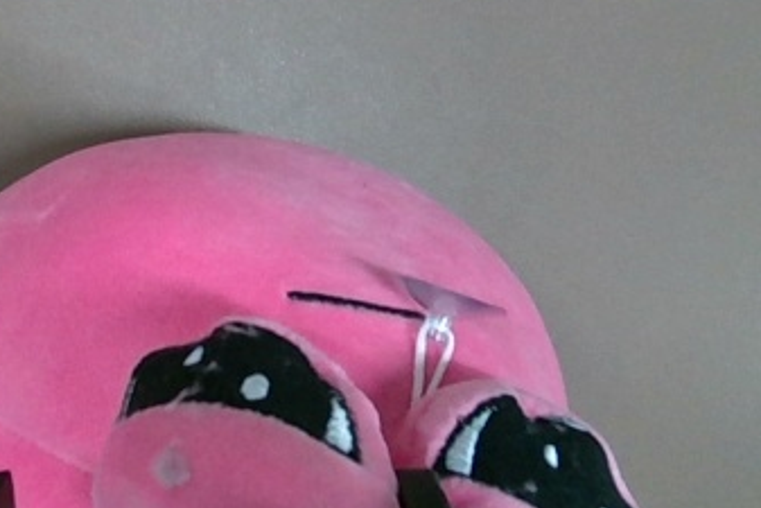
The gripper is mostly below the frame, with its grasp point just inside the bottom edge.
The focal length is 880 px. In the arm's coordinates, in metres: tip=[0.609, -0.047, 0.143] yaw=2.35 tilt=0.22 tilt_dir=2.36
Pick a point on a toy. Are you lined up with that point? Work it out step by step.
Toy: pixel (136, 387)
Where the gripper would land: (202, 504)
Error right in the picture ≈ -0.012 m
Error up in the picture ≈ 0.028 m
Picture right, in the arm's axes = (cos(yaw), sin(yaw)) = (cos(2.35), sin(2.35)) = (-0.703, 0.711)
Picture up, in the arm's axes = (-sin(yaw), cos(yaw)) = (-0.711, -0.703)
Move = error right × picture right + error up × picture up = -0.012 × (-0.703, 0.711) + 0.028 × (-0.711, -0.703) = (-0.011, -0.028) m
Target = tip + move = (0.609, -0.047) + (-0.011, -0.028) = (0.598, -0.075) m
Distance to move = √((-0.011)² + (-0.028)²) = 0.030 m
Lined up (within 0.02 m)? 0.030 ≥ 0.02, so no
